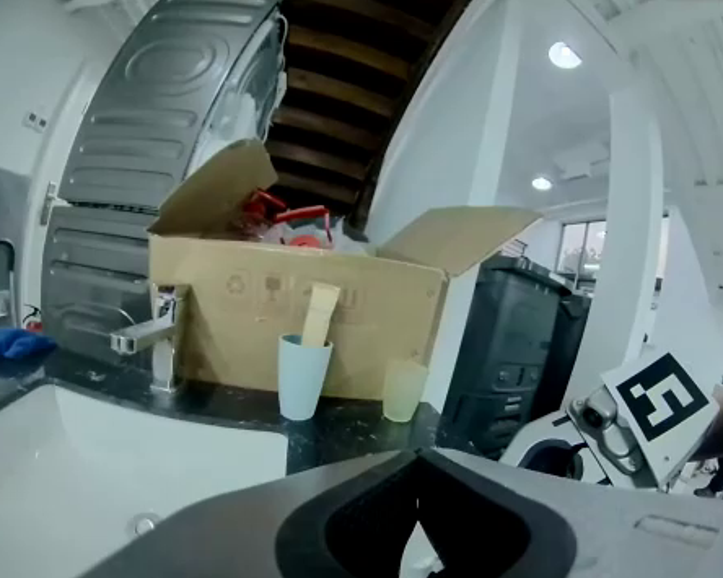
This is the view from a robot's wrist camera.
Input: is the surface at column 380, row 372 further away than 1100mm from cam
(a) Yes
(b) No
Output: (b)
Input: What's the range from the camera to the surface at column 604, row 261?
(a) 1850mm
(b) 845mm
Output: (b)
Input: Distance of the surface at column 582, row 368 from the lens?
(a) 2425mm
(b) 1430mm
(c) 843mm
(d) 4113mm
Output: (c)
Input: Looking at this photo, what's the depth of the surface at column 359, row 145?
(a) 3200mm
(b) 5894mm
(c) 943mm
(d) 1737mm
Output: (d)
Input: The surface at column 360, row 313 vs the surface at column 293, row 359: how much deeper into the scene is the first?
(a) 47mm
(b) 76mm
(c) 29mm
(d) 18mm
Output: (b)
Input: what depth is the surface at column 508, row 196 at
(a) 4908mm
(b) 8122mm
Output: (a)
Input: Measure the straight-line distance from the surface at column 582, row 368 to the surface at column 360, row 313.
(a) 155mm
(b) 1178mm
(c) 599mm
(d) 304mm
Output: (b)
